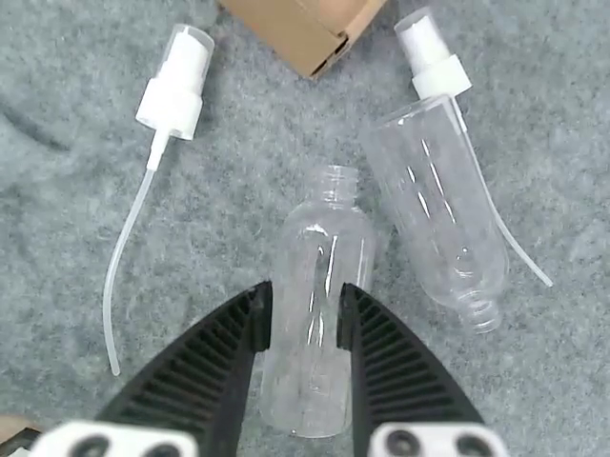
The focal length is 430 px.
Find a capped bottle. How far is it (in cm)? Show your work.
Location: (434, 200)
Edge pixels: (402, 109), (490, 328)
Size in the image = sqrt((490 - 402)**2 + (328 - 109)**2) = 236 px
Actual size ~ 12.5 cm
Distance = focal length * actual size / size in the image = 430 * 12.5 / 236 = 22.8 cm
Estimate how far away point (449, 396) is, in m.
0.09
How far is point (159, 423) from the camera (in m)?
0.08
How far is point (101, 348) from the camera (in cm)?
19.0
